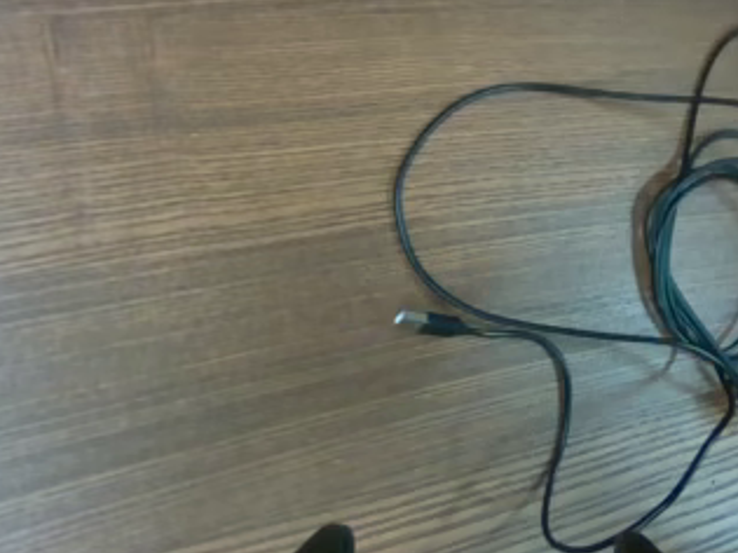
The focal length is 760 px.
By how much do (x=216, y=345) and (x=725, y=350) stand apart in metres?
0.279

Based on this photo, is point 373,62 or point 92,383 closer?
point 92,383

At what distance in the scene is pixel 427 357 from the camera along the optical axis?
0.363m

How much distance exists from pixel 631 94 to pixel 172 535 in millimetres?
317

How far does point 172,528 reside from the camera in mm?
326

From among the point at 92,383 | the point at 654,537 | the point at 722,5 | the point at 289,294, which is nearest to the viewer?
the point at 92,383

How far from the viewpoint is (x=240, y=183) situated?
345mm

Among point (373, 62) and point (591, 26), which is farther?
point (591, 26)

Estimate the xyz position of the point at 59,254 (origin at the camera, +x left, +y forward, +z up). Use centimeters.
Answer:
(12.0, 32.3, 0.8)

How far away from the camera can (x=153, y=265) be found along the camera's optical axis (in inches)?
13.08

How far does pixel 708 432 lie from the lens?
16.03 inches

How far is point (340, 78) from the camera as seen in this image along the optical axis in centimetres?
36.2

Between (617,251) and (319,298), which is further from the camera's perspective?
(617,251)

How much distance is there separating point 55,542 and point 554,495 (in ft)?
0.734

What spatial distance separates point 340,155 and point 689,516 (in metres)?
0.272

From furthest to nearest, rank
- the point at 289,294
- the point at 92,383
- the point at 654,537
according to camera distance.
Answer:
the point at 654,537 > the point at 289,294 > the point at 92,383

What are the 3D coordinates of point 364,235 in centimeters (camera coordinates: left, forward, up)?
(0.1, 35.9, 1.9)

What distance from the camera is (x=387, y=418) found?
1.164ft

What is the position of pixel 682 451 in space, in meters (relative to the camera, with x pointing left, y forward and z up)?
(-0.175, 0.401, -0.098)

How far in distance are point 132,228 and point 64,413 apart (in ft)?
0.256

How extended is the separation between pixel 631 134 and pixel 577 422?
161mm

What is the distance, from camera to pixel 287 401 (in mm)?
343

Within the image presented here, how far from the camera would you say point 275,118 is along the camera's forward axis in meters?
0.352
